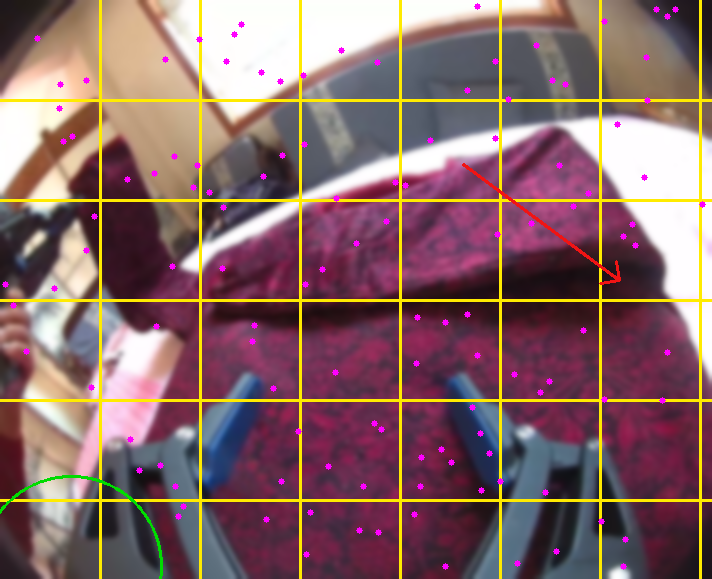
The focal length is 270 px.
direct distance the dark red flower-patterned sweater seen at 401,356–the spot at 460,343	0.031 m
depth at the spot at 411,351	0.137 m
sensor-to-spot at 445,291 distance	0.148 m
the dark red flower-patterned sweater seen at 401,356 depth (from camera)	0.137 m
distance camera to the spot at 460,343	0.127 m
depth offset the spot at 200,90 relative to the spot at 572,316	0.949 m
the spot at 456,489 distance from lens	0.078 m
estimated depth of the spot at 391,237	0.199 m
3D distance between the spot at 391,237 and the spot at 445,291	0.070 m
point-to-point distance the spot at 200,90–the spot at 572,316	1.853 m
